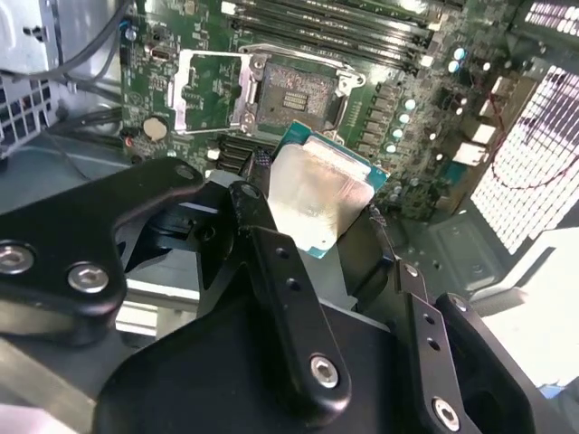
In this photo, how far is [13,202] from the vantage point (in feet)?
0.853

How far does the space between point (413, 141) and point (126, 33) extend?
0.250 metres

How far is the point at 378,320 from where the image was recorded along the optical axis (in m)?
0.104

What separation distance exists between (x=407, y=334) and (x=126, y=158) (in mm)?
319

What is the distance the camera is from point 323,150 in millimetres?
134

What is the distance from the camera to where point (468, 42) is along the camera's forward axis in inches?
10.60

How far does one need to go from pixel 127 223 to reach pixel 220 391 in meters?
0.042

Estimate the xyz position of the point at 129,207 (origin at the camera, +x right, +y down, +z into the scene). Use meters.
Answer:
(-0.035, -0.002, 0.080)

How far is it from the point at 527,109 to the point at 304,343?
277 millimetres

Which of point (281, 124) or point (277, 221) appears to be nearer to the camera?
point (277, 221)

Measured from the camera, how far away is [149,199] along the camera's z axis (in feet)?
0.282

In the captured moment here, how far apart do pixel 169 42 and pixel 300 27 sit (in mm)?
101

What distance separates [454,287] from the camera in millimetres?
260

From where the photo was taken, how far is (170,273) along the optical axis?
9.05 inches

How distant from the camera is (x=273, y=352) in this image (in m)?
0.065

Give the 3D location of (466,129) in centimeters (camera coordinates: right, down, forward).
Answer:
(14.8, -7.1, 29.5)

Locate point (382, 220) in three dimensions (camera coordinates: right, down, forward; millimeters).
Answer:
(38, 2, 144)

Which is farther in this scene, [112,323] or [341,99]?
[341,99]

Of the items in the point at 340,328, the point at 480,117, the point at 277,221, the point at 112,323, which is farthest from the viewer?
the point at 480,117

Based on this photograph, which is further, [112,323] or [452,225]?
[452,225]

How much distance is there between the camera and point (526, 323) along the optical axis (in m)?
0.236

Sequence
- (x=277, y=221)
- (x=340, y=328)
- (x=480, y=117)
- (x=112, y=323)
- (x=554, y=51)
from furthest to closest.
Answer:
(x=480, y=117)
(x=554, y=51)
(x=277, y=221)
(x=340, y=328)
(x=112, y=323)

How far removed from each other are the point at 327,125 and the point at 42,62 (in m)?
0.204
